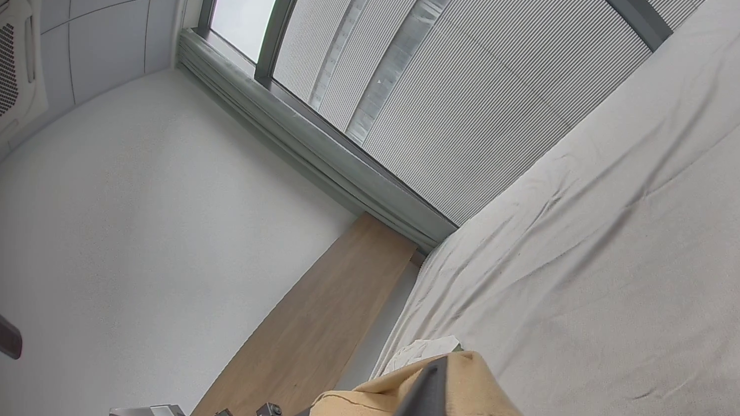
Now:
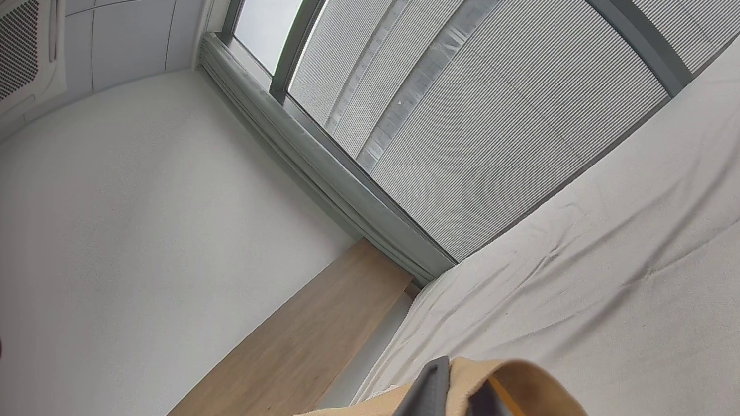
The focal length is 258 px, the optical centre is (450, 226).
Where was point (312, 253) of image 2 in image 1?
[317, 231]
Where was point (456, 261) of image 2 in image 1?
[457, 225]
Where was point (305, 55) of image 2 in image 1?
[287, 39]
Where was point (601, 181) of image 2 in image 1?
[592, 131]
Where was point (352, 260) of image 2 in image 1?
[357, 235]
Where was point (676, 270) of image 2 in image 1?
[668, 189]
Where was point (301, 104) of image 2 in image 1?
[288, 88]
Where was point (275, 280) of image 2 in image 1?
[284, 261]
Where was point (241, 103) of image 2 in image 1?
[227, 93]
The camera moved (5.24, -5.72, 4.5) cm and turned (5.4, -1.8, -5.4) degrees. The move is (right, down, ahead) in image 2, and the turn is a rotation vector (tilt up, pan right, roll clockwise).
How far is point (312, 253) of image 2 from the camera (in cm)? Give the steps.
Match in image 1: (317, 231)
Lens distortion: too large to triangulate
Depth by eye ≈ 130.6 cm
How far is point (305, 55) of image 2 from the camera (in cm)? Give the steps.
Match in image 1: (287, 39)
Lens distortion: too large to triangulate
Depth by eye ≈ 126.9 cm
